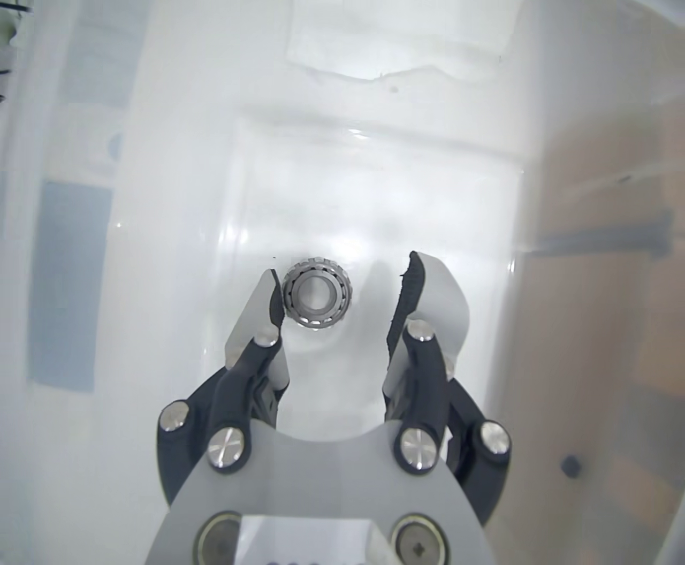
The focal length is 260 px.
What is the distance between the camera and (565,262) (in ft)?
0.393

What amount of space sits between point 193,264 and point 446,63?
0.185 meters

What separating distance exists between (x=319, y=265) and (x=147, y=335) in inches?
3.99

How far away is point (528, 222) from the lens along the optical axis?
0.469 ft

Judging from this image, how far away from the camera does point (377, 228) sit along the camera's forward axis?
143 millimetres

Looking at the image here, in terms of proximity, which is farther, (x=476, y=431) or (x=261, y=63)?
(x=261, y=63)

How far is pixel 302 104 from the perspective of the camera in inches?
5.44

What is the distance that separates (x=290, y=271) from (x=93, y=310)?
0.364 feet

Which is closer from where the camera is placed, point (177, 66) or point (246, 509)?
point (246, 509)

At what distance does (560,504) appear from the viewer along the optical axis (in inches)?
3.88

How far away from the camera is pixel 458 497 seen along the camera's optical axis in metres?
0.048

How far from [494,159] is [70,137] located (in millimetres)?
240

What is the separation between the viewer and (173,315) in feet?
0.447

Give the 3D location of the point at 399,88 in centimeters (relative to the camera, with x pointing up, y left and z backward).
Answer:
(10.4, -3.7, -14.2)

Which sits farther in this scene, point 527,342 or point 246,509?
point 527,342

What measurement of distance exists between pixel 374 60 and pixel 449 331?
0.497ft

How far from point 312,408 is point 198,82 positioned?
0.192m

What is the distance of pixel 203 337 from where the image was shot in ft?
0.452

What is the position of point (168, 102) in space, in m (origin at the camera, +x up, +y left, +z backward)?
(0.090, 0.090, -0.133)

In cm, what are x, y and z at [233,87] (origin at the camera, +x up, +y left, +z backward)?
(9.9, 5.5, -13.5)

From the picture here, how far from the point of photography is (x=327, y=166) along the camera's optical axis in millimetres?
140
